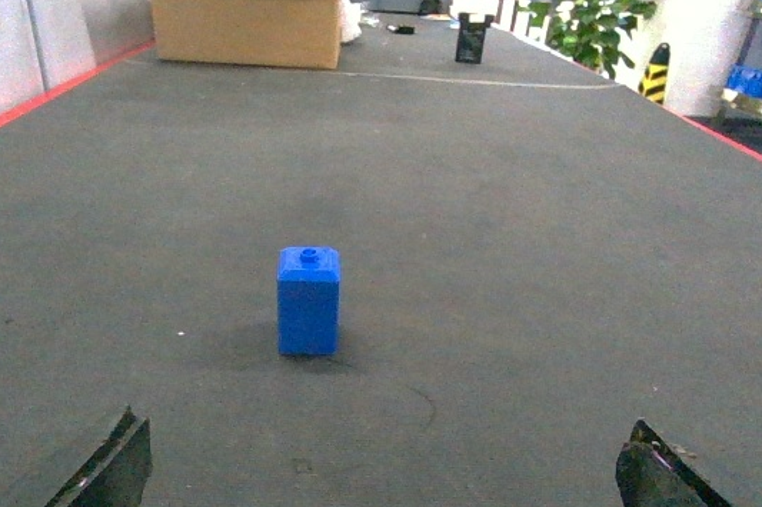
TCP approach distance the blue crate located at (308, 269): 11.6 inches.
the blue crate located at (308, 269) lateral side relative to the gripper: Left.
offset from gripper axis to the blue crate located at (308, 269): 1.2 inches left, 5.4 inches down.
